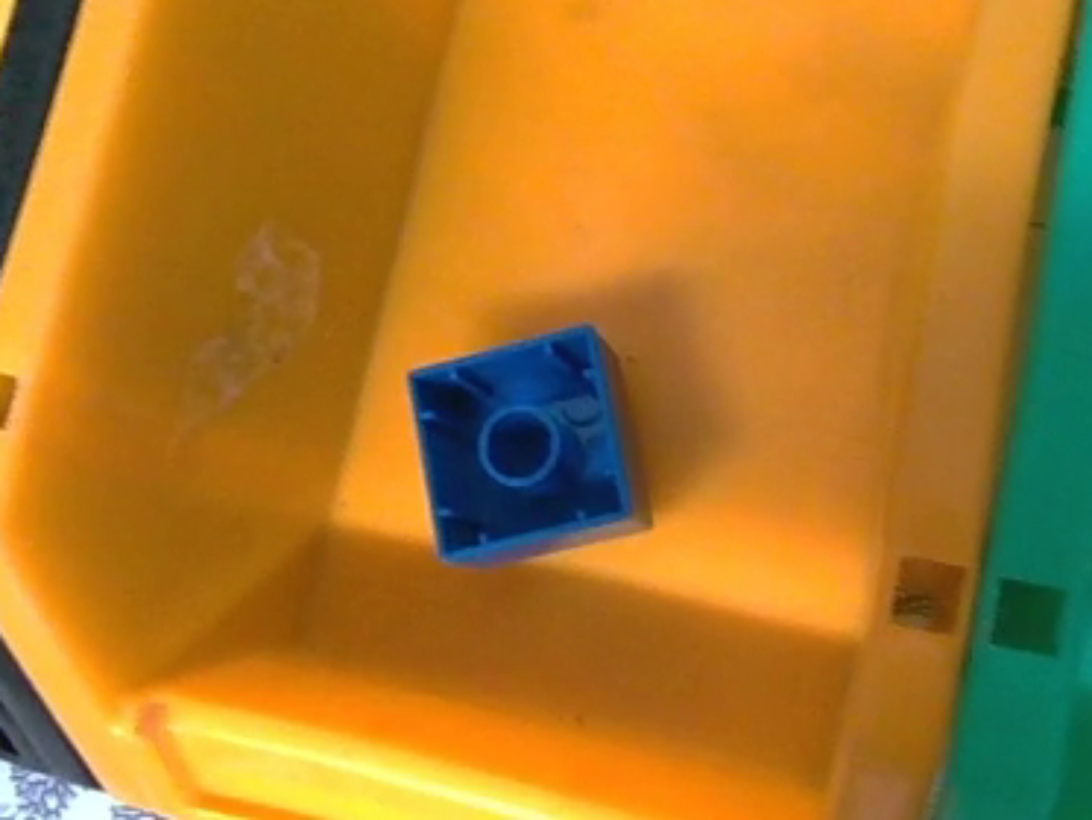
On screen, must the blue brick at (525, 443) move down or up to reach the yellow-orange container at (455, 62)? up
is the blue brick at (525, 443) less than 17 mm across No
